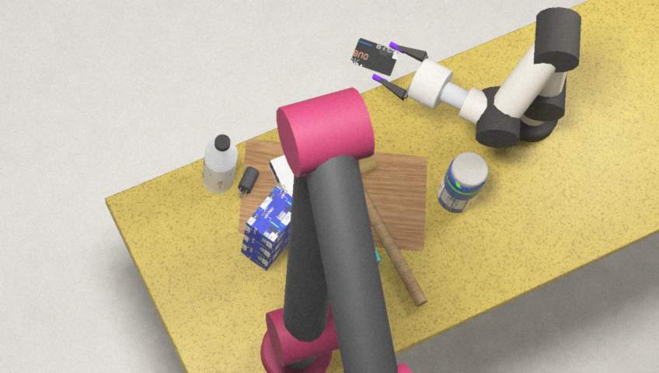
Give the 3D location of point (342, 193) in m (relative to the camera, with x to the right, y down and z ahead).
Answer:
(0.018, 0.010, 2.043)

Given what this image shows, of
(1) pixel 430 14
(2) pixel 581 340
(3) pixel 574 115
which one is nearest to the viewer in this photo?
(3) pixel 574 115

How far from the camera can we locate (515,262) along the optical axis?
114.68 inches

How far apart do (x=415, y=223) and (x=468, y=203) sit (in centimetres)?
11.6

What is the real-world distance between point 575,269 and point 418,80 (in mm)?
506

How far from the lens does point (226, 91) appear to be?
368.2 centimetres

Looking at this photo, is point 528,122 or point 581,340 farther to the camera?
point 581,340

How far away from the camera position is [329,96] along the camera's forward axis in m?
2.053

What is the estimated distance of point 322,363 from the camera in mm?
2753

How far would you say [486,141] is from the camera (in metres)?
2.813

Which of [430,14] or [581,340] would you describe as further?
[430,14]

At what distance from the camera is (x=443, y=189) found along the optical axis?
2.885 m

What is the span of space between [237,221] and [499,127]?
1.801 ft

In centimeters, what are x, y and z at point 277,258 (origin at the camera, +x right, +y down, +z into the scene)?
(-10.3, 14.1, 285.7)

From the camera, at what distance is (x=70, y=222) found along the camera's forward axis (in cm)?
350.5

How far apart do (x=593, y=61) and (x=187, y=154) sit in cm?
106.1

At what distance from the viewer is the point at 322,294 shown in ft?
8.011
